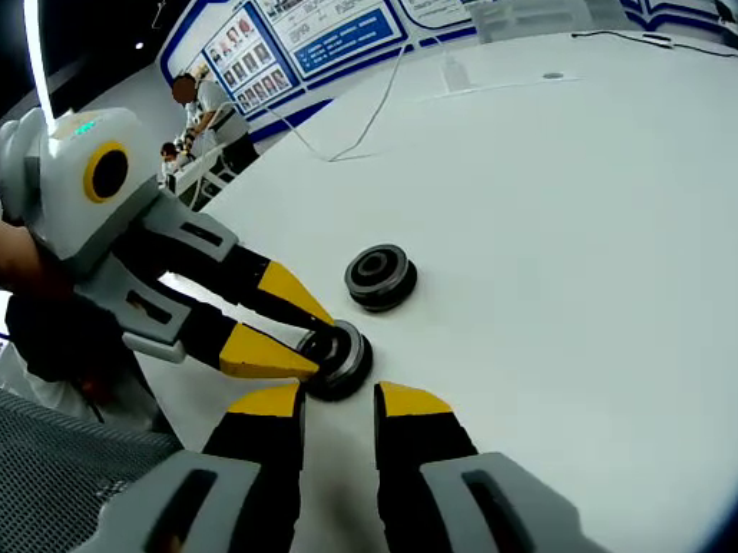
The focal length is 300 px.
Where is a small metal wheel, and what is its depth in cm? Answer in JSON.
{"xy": [380, 278], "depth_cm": 17.5}
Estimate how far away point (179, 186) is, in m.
1.78
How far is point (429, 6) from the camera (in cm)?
157.4
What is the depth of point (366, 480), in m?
0.10
